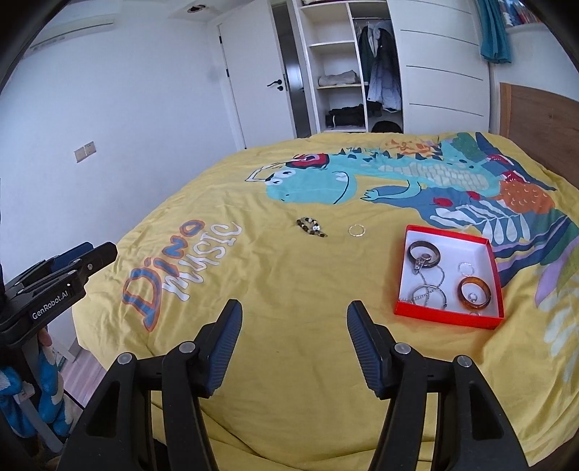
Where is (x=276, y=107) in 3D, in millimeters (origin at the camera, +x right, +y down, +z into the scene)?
(-169, -1309, 1802)

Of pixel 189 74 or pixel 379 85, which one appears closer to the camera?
pixel 379 85

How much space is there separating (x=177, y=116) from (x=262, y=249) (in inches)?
73.65

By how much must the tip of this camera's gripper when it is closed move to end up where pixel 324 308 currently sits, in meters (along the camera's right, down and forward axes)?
(0.049, 0.067, 0.239)

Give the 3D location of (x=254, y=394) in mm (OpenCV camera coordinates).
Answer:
(-57, 208, 262)

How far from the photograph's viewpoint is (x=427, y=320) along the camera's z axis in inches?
11.91

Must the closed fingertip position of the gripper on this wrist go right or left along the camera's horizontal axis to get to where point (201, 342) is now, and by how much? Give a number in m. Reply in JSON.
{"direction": "left", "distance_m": 0.039}

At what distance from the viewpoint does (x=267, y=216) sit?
63.1cm

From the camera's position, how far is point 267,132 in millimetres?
2081

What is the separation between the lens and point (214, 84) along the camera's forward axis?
1871 millimetres

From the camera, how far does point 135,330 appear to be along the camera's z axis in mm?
352

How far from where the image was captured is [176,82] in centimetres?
142.5

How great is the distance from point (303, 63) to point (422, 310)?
228.9cm

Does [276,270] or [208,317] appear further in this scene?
[276,270]

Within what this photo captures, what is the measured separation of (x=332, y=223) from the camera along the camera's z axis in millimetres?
555

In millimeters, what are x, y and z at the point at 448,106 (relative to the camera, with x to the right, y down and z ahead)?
(1103, -1010, 1079)

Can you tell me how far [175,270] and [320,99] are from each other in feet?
5.408

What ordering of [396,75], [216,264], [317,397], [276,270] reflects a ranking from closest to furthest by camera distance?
[317,397]
[276,270]
[216,264]
[396,75]

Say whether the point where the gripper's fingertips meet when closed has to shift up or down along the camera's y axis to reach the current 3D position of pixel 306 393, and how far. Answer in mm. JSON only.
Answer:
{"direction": "down", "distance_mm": 162}

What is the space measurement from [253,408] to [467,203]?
0.710 metres

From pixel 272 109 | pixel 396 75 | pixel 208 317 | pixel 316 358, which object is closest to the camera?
pixel 316 358

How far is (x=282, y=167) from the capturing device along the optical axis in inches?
37.09

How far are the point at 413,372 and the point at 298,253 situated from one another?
435 millimetres

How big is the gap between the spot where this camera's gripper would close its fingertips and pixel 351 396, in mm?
211

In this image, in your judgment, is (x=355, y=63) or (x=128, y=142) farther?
(x=355, y=63)

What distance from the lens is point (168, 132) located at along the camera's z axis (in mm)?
1527

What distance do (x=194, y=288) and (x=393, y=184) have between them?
0.640 metres
